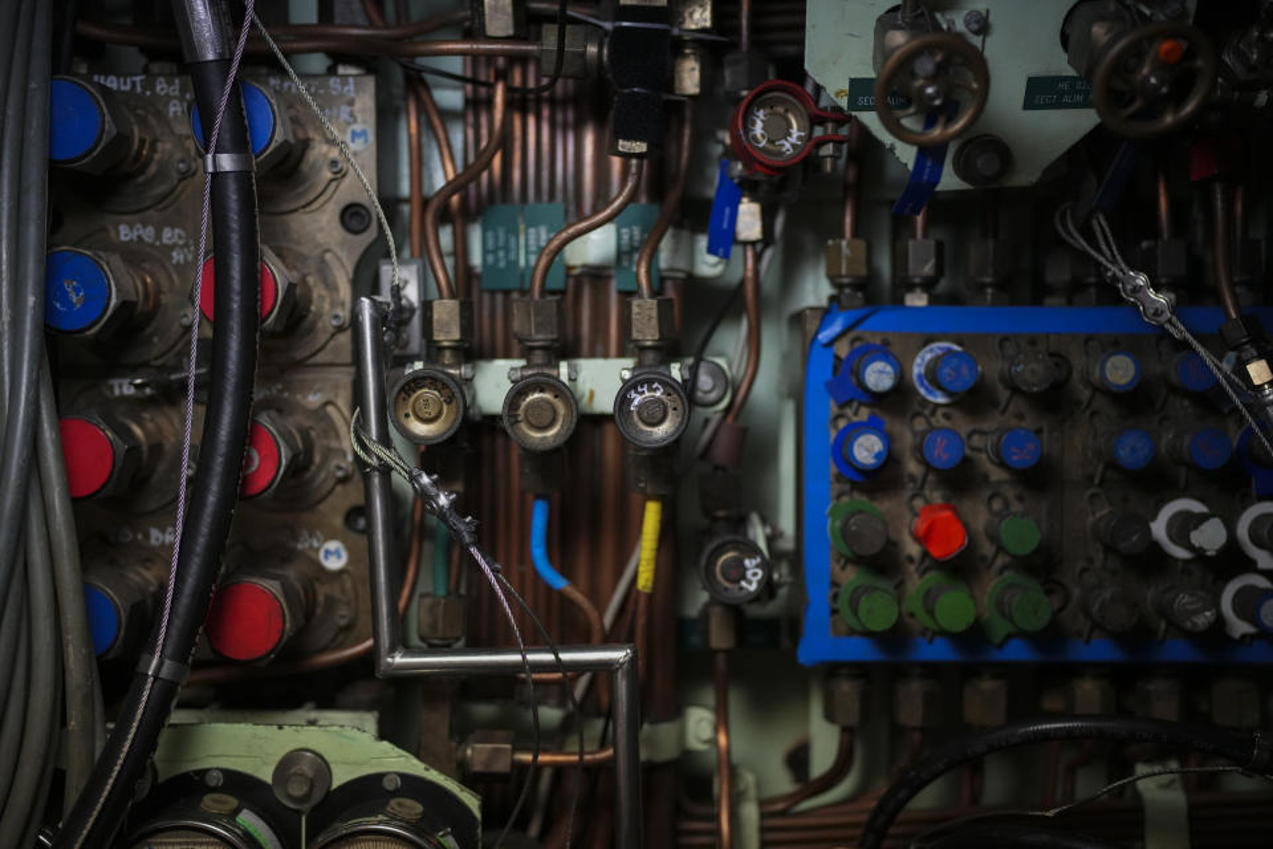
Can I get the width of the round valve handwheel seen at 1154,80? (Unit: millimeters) 96
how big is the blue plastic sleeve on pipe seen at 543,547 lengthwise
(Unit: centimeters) 7.9
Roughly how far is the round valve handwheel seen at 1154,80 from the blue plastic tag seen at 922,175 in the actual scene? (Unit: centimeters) 18.8
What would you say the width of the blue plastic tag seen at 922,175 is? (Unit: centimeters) 2.5
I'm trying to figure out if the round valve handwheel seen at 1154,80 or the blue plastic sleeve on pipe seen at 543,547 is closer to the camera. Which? round valve handwheel
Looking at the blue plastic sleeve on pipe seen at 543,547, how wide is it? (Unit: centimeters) 1.4
